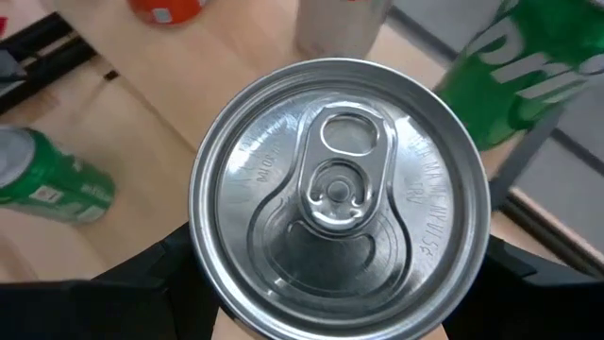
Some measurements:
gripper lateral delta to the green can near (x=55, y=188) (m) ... left by 0.21
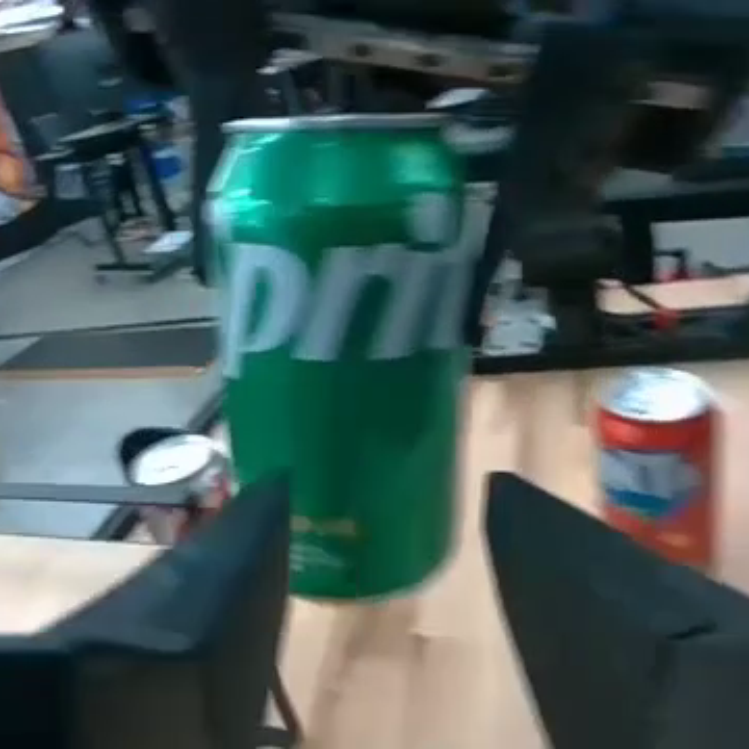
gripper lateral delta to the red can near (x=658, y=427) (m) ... right by 0.16
